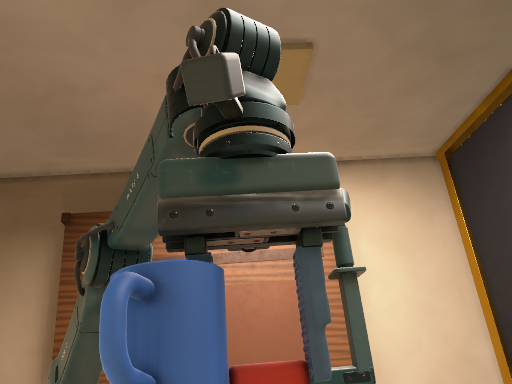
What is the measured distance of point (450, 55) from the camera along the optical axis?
2.15 metres

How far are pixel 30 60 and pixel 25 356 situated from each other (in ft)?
5.52

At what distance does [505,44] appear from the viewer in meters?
2.12

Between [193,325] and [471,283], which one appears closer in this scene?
[193,325]

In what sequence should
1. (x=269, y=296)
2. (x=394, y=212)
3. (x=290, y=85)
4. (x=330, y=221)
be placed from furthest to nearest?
(x=394, y=212) → (x=269, y=296) → (x=290, y=85) → (x=330, y=221)

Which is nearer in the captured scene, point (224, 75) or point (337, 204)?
point (224, 75)

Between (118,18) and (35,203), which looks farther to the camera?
(35,203)

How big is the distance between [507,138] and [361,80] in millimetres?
911

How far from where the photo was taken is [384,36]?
1989 millimetres

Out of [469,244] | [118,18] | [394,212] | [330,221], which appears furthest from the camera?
[394,212]

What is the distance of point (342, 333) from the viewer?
99.44 inches

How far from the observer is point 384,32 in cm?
196.5

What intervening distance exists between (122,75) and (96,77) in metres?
0.13

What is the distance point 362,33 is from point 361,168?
131.7 cm

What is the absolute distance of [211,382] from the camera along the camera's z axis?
21.2 centimetres

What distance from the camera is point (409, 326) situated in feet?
8.80

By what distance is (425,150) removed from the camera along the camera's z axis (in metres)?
3.10

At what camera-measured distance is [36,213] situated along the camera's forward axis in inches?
111.67

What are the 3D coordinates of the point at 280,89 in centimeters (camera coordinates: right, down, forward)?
(12.8, -53.5, 222.3)

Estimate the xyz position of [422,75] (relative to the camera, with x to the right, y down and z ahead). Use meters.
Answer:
(0.893, -0.625, 2.286)

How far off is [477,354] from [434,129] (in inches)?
56.95

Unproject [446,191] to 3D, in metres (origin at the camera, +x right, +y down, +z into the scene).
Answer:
(1.378, -0.004, 3.083)

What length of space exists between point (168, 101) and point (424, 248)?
2.86 metres
